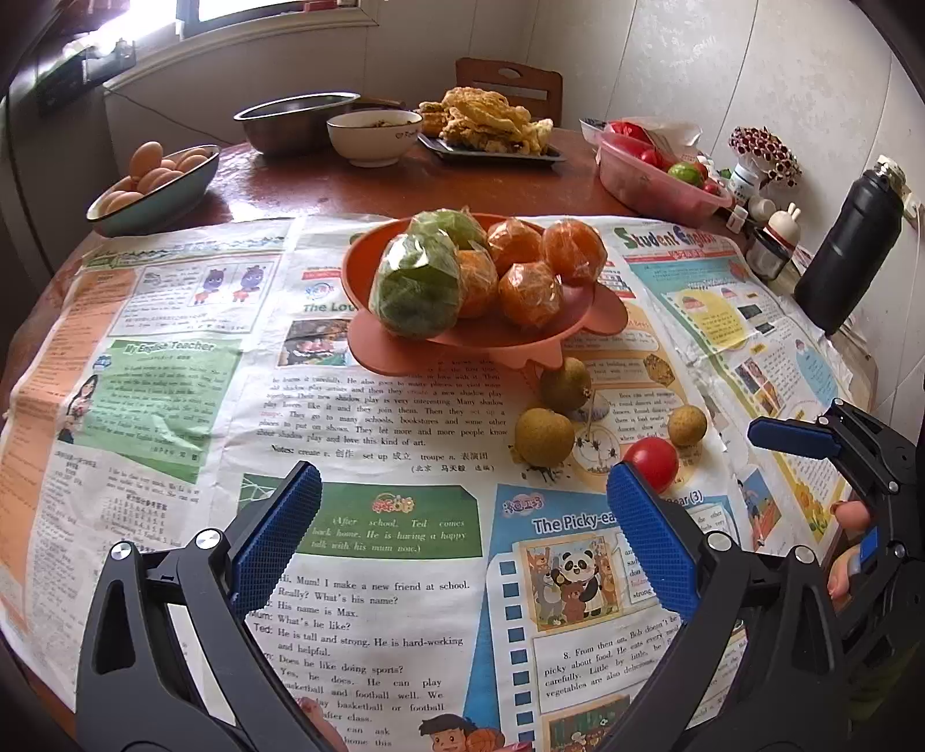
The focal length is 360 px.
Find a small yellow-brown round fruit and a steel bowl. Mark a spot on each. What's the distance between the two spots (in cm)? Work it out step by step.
Small yellow-brown round fruit: at (544, 437), depth ≈ 14.6 cm
Steel bowl: at (287, 126), depth ≈ 33.5 cm
Gap across the image ≈ 42.5 cm
Depth gap = 33.5 − 14.6 = 18.9 cm
Straight-line distance = √(gap across the image² + depth gap²) = √(42.5² + 18.9²) = 46.5 cm
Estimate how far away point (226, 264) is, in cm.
22.0
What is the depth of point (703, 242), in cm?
34.9
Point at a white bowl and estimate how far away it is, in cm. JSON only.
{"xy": [364, 136], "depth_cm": 31.3}
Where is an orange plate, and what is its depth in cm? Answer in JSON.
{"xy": [595, 309], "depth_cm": 19.5}
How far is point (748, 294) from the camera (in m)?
0.309
